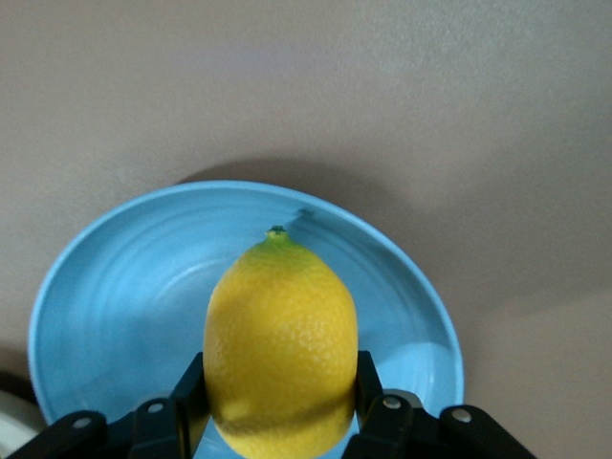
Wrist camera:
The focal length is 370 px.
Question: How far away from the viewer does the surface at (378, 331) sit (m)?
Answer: About 0.183m

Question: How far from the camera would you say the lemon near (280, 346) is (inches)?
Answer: About 4.7in

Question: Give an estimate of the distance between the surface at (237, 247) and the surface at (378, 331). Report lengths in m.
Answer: About 0.080m

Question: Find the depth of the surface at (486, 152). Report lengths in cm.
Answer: About 15.9cm

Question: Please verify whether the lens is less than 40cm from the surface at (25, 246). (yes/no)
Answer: Yes

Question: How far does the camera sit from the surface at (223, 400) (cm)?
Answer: About 12.4cm

